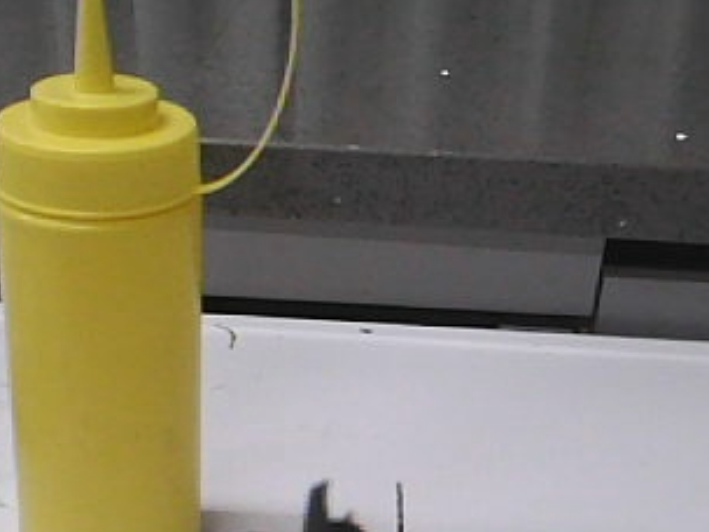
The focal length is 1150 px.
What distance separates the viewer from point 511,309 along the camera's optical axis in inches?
23.96

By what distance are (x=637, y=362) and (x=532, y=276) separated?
0.222 feet

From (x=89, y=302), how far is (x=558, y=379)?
289mm

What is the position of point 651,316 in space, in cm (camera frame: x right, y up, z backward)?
(15.3, -2.6, -60.7)

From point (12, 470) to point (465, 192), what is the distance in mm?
251

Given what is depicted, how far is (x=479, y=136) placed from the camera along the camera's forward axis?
588 millimetres

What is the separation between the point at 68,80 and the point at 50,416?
103 millimetres

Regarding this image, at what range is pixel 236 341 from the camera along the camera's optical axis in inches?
22.45

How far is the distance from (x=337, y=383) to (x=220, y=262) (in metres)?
0.100

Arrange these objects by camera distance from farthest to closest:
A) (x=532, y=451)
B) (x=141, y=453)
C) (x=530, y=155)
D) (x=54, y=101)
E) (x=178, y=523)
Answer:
(x=530, y=155) > (x=532, y=451) > (x=178, y=523) > (x=141, y=453) > (x=54, y=101)

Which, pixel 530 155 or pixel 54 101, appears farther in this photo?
pixel 530 155

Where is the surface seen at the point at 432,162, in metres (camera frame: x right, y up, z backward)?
(0.037, 0.050, -0.559)

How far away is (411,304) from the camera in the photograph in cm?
60.7

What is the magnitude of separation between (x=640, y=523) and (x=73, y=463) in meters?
0.224

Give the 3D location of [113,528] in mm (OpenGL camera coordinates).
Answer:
(-78, -85, -366)

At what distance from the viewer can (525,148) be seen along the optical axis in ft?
1.887

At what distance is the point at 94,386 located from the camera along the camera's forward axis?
0.341 metres

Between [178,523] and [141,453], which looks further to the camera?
[178,523]

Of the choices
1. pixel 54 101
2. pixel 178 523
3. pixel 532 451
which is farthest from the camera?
pixel 532 451

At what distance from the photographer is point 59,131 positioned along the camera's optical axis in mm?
323

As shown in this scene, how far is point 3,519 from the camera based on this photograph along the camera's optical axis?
425mm

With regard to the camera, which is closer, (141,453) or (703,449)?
(141,453)

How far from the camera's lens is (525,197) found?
56.5cm
